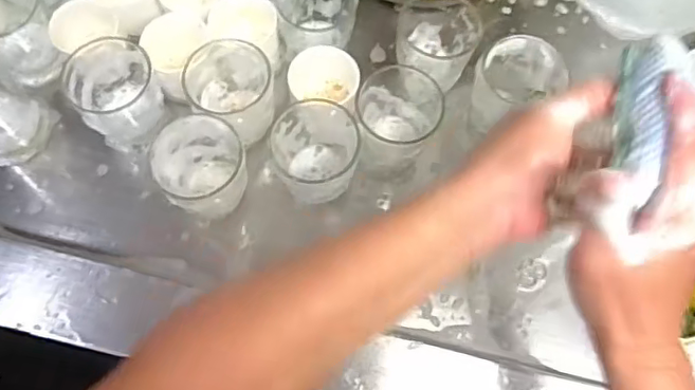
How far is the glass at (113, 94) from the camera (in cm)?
57.2
